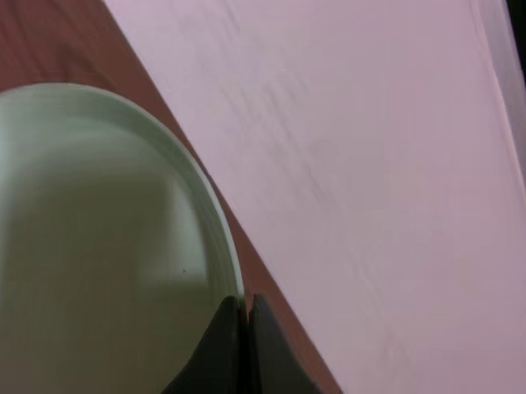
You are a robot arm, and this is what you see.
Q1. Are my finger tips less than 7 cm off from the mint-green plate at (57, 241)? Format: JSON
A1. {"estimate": false}

